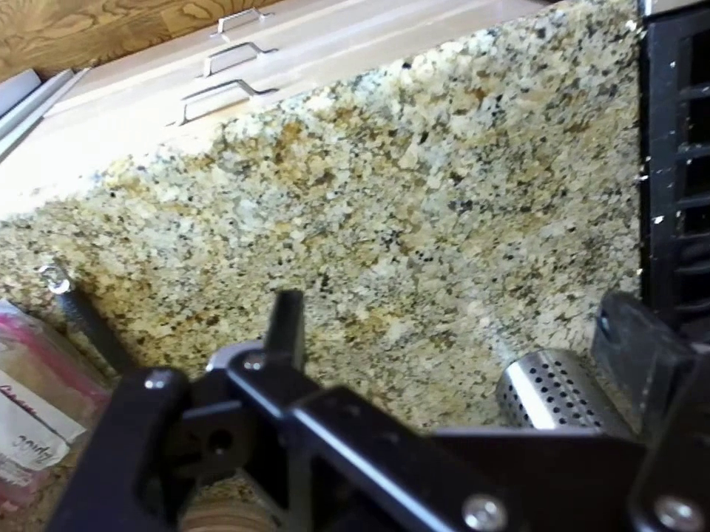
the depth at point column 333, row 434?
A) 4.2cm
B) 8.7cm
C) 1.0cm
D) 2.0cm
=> B
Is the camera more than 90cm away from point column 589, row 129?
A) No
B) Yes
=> A
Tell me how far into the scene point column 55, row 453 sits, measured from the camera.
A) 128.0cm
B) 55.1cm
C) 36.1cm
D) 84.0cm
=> B
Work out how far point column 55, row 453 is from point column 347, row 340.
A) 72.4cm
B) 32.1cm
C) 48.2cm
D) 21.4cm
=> B
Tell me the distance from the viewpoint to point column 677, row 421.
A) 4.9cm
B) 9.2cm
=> B
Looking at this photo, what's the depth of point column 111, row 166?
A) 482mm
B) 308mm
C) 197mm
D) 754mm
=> A
